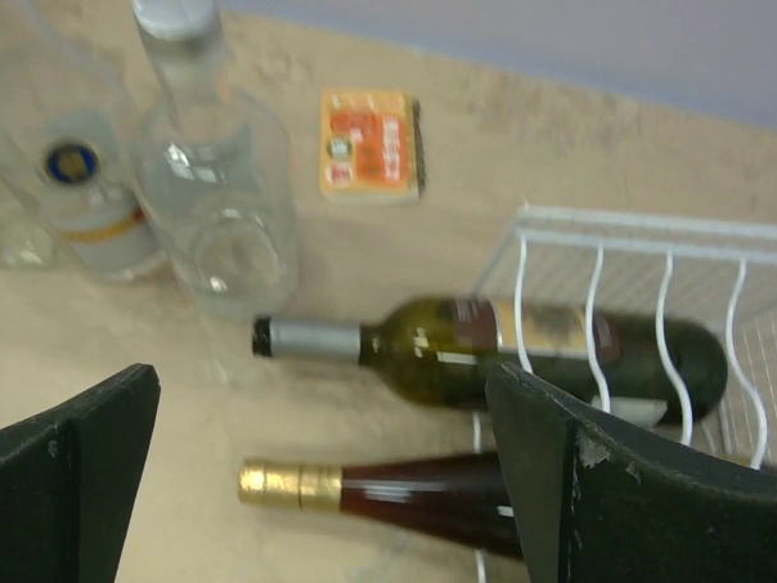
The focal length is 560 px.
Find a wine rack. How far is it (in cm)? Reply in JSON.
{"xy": [759, 279], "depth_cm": 32.7}
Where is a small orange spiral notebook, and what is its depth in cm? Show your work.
Location: (372, 148)
Endpoints: (322, 146), (421, 146)
Apparent size = 421 − 322 = 99 px
Physical size ≈ 8.4 cm
Depth = focal length × physical size / apparent size = 560 × 8.4 / 99 = 47.5 cm
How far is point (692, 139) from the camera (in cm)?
49.8
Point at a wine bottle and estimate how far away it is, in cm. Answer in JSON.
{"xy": [429, 346], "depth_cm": 33.6}
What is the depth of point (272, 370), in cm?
40.4
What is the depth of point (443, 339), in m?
0.334
